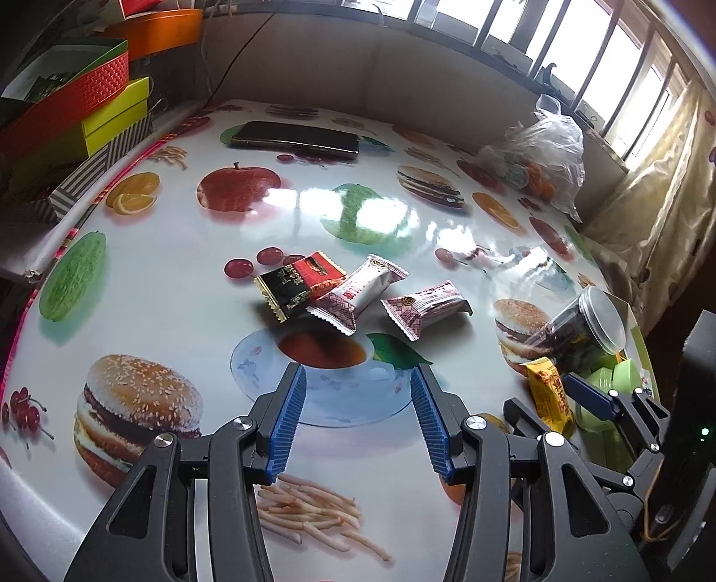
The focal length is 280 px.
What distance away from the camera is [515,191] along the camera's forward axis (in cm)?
42.0

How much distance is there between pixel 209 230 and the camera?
0.628 feet

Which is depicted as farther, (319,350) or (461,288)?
(461,288)

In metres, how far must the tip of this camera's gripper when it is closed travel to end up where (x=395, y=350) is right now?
0.051

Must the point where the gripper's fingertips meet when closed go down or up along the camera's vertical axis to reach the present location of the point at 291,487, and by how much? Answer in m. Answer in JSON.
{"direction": "down", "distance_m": 0.060}

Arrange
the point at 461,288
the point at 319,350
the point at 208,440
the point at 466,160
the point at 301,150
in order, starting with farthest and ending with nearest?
1. the point at 466,160
2. the point at 301,150
3. the point at 461,288
4. the point at 319,350
5. the point at 208,440

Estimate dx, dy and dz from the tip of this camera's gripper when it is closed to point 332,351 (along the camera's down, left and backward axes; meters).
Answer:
(-0.004, 0.014, -0.033)

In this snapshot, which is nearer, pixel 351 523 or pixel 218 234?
pixel 351 523

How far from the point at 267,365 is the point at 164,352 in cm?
6.5

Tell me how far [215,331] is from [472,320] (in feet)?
0.608

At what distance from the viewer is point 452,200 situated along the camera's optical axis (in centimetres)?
31.1

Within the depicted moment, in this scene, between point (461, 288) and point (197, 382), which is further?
point (461, 288)

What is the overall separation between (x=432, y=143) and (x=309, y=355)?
44.6 cm

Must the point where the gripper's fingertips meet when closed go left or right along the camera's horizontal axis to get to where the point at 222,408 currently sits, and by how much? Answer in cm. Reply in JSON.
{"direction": "left", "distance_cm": 7.1}

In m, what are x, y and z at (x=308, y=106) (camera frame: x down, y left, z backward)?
(-0.358, 0.086, -0.411)

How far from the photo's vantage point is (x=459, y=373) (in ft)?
0.576

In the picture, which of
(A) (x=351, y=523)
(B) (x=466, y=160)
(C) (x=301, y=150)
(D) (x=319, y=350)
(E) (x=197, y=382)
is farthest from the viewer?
(B) (x=466, y=160)

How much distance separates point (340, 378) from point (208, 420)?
0.260 ft

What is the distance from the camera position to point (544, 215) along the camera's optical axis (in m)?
0.401

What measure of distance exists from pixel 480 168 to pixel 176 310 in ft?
1.677

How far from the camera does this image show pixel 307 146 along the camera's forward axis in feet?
0.958

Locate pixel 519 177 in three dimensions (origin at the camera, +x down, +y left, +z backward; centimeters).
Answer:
(-23.0, -30.7, -41.3)

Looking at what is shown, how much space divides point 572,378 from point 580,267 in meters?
0.283

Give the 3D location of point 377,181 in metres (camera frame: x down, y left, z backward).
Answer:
(-0.134, -0.024, -0.289)

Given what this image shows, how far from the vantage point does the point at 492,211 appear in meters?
0.328

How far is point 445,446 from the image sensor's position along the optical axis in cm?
6.9

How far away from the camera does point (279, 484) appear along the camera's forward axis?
0.113 meters
